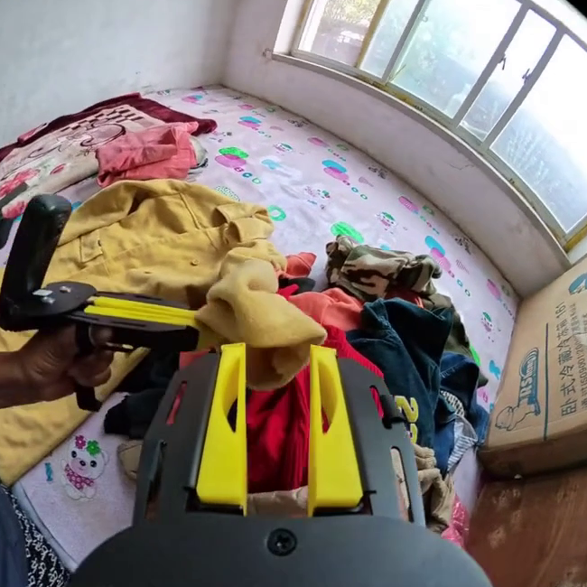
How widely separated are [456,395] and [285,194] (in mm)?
1042

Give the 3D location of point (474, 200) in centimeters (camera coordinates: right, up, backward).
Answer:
(123.9, 68.5, -147.2)

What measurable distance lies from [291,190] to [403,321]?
89.7 cm

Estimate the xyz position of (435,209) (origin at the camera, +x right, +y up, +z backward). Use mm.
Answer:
(1024, 635, -1666)

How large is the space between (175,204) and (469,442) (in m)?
1.156

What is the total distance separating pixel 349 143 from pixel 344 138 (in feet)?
0.174

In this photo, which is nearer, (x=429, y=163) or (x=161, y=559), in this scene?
(x=161, y=559)

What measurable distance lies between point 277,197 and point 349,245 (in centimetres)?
50.5

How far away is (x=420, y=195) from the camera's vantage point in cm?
171.1

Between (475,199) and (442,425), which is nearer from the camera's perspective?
(442,425)

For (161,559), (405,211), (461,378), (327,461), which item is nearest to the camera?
(161,559)

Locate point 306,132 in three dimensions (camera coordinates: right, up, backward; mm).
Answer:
(118, 1237, -1768)

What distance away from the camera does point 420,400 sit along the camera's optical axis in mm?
408

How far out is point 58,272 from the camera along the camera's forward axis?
584 millimetres

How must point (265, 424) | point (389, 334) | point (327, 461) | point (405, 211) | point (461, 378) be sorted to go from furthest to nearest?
point (405, 211), point (461, 378), point (389, 334), point (265, 424), point (327, 461)

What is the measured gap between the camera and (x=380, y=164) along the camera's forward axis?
1796mm

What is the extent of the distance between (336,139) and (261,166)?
3.153ft

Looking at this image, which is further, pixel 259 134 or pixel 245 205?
pixel 259 134

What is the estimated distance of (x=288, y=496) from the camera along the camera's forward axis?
0.254 meters

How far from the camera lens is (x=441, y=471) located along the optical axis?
418mm

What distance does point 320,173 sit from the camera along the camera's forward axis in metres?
1.382

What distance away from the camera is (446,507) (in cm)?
32.1

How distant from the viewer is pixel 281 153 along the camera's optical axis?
1.414 meters
